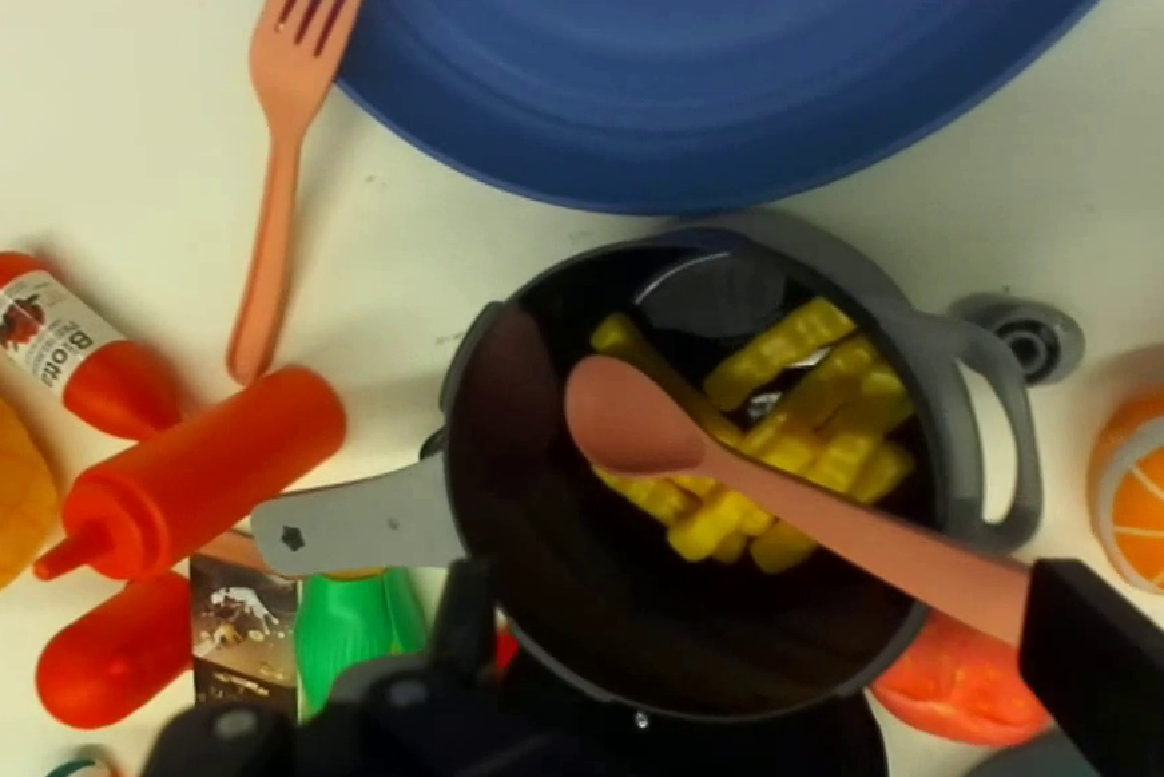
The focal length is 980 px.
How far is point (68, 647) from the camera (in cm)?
35.1
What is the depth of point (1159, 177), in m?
0.23
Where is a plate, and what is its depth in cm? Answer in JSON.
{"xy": [654, 100], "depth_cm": 25.8}
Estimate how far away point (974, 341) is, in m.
0.19
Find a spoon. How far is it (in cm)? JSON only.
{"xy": [636, 435], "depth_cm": 27.3}
